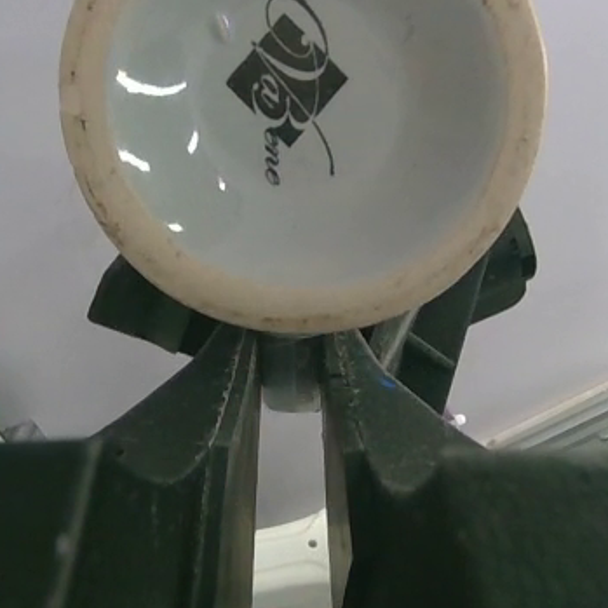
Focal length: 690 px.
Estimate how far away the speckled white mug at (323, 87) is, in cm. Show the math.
Actual size ≈ 6.6 cm
Opposite edges: (61, 87), (544, 87)
Size in pixels = 544 - 61 = 483 px
Distance from the camera = focal length · actual size / size in pixels = 690 · 6.6 / 483 = 9.4 cm
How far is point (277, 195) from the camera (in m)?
0.101
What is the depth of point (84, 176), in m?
0.094
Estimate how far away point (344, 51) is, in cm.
9.8
